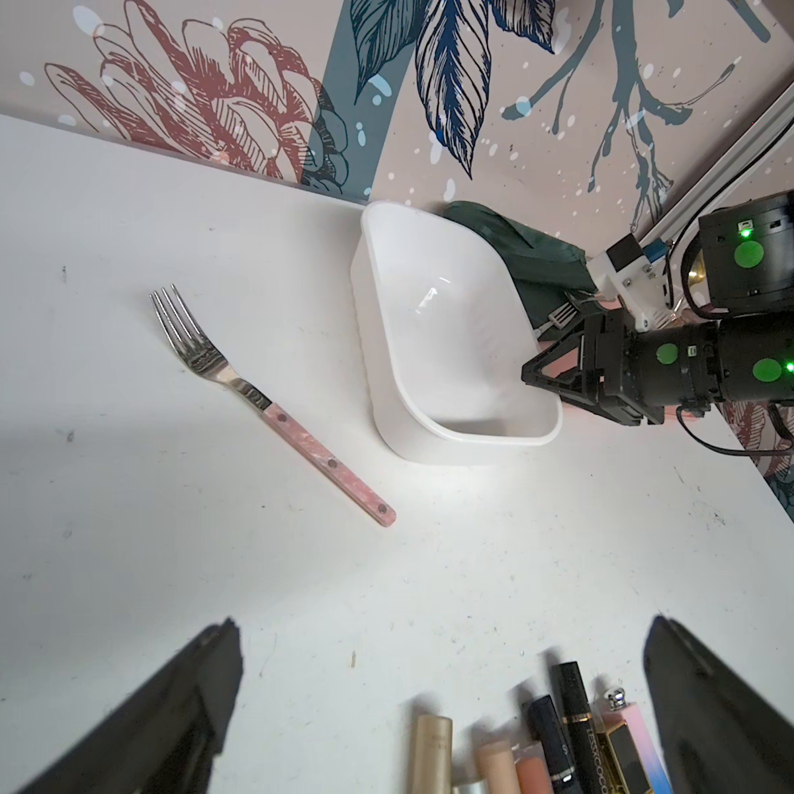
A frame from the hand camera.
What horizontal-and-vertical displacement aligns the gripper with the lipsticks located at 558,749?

2.8 inches to the right, then 8.7 inches down

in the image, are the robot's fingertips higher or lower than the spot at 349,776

higher

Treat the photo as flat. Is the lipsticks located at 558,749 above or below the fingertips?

below

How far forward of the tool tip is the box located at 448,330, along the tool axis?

15.2 inches

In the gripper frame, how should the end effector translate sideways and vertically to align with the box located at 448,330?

0.2 inches to the right, then 2.9 inches down

